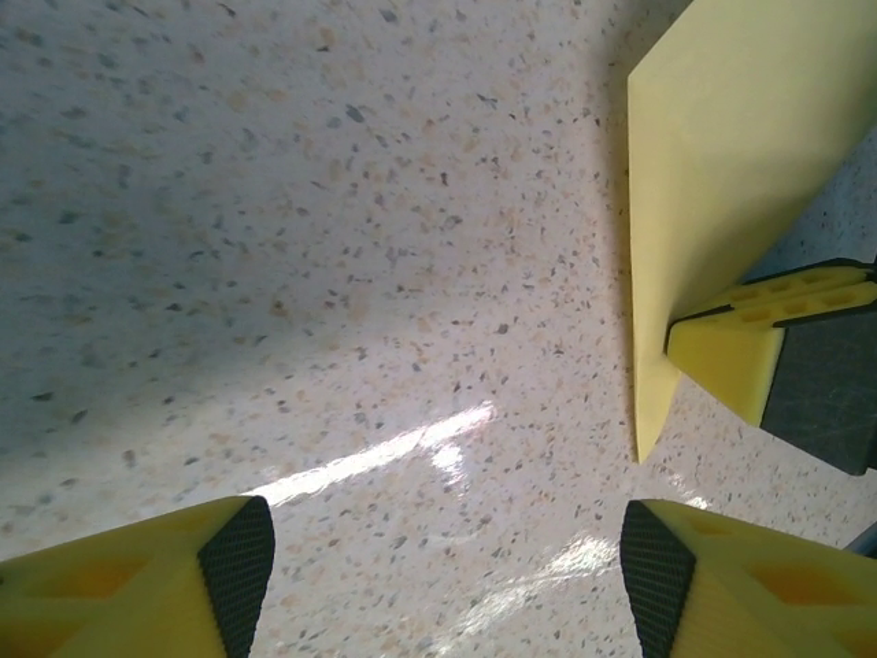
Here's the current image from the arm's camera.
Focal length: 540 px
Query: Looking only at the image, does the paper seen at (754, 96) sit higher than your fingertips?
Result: Yes.
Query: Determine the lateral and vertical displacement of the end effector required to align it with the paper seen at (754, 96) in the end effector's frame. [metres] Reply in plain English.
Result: You'd go 0.103 m right and 0.061 m up.
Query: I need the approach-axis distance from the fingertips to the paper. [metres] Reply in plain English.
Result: The paper: 0.128 m.
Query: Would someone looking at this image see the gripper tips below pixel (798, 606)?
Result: No.
